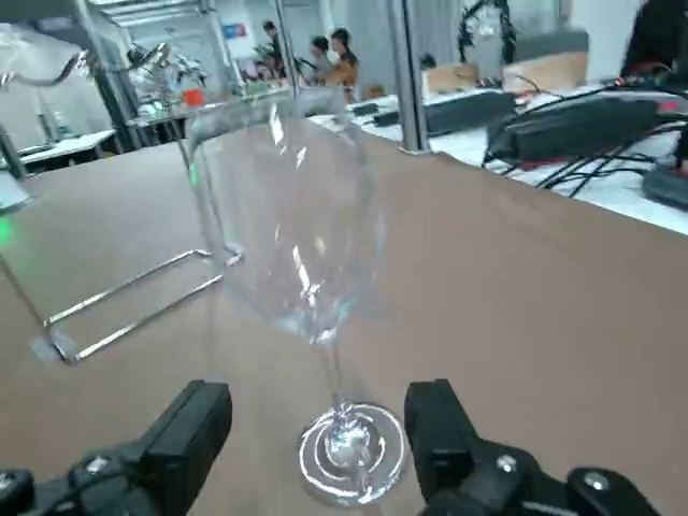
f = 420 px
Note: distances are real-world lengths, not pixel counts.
straight-line distance pixel 559,220 to pixel 473,77:
1.358m
measured distance pixel 657,430 to pixel 195,301:
0.409m
lens-to-pixel 473,77 distance:
1.614m
pixel 466,348 observed depth:
0.308m
